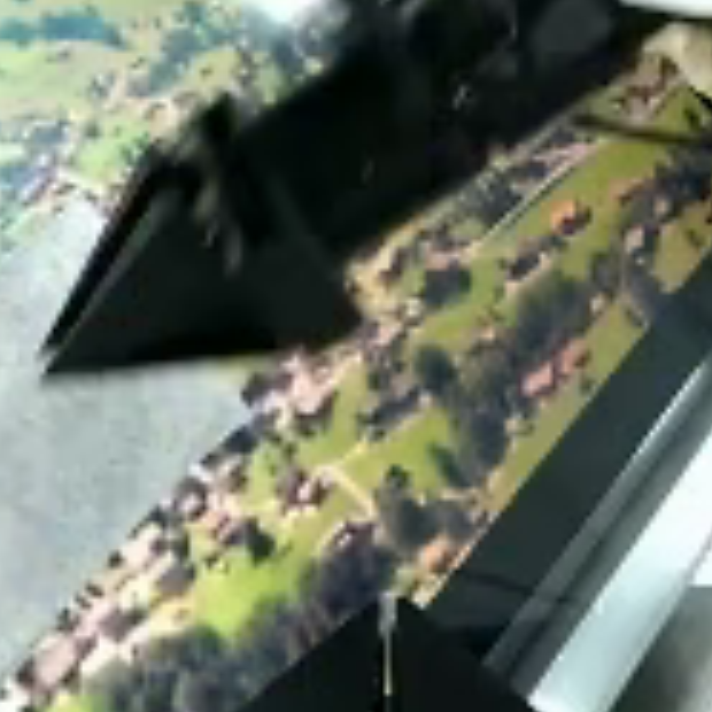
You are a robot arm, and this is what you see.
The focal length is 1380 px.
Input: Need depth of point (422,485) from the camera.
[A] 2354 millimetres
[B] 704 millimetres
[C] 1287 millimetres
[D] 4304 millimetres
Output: B
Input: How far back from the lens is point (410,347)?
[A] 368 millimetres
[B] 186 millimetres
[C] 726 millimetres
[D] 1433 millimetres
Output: C
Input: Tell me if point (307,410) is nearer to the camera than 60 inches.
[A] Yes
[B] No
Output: A
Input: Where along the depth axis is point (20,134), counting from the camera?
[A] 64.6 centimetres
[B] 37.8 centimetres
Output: A
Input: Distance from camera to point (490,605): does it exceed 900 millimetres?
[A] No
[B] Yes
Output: A
